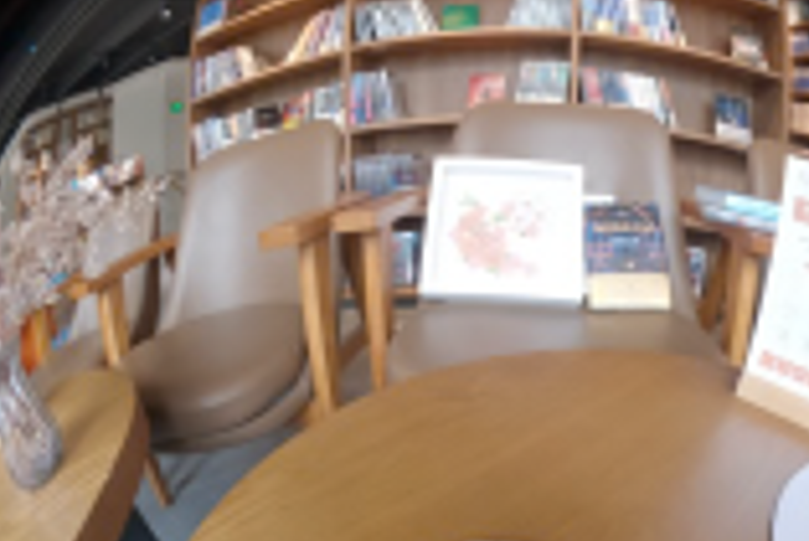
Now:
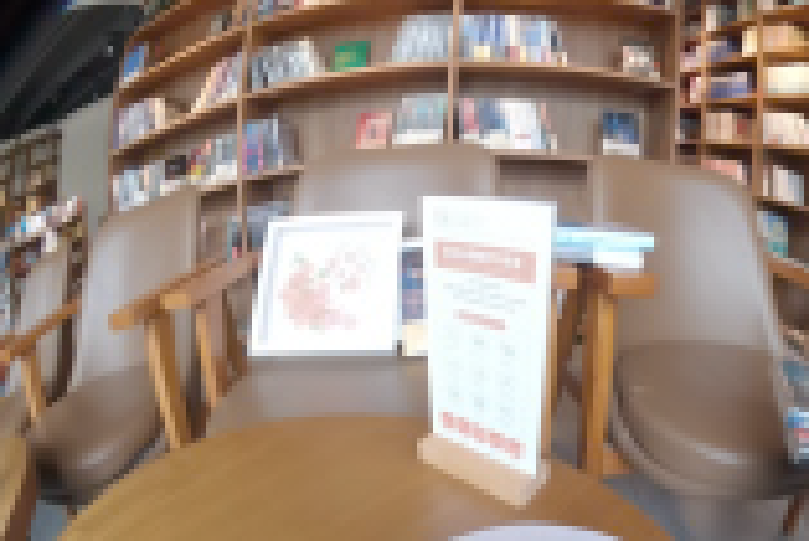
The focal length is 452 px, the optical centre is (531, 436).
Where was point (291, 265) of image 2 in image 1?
[461, 205]
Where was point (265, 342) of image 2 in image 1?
[436, 282]
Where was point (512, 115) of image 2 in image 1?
[634, 90]
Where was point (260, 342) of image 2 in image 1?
[431, 281]
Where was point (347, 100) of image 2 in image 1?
[458, 61]
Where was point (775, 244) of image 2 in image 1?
out of view
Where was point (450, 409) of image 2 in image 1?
[774, 350]
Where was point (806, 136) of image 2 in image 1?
out of view
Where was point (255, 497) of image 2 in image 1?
[581, 421]
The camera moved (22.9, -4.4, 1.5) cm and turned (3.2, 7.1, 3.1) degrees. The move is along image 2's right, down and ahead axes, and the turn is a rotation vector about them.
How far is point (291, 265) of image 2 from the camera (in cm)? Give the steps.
Same point in image 1: (461, 205)
Lens distortion: too large to triangulate
Depth by eye ≈ 75.8 cm
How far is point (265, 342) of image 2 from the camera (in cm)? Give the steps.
Same point in image 1: (436, 282)
Lens distortion: too large to triangulate
Depth by eye ≈ 74.9 cm
